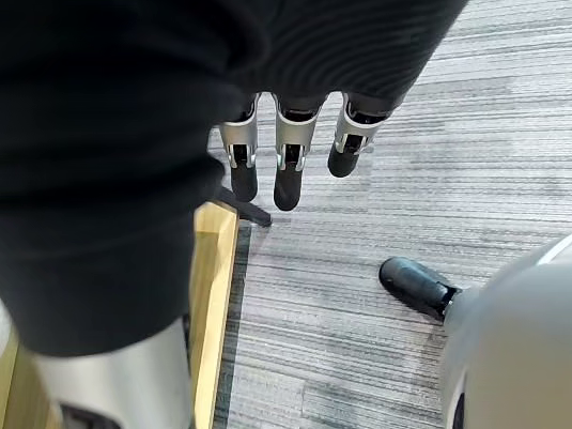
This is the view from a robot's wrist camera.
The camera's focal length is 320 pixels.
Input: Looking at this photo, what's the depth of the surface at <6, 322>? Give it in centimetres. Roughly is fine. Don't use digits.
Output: nineteen centimetres
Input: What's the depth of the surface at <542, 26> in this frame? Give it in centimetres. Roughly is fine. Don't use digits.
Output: fifty-six centimetres
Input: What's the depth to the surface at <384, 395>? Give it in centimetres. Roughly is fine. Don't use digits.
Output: fifty-three centimetres
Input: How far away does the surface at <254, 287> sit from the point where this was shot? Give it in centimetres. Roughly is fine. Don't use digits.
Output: sixty-two centimetres
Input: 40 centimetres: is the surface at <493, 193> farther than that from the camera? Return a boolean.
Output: true
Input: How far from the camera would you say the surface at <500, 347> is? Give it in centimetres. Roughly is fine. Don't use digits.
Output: sixteen centimetres
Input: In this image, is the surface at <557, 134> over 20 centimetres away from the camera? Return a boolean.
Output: true
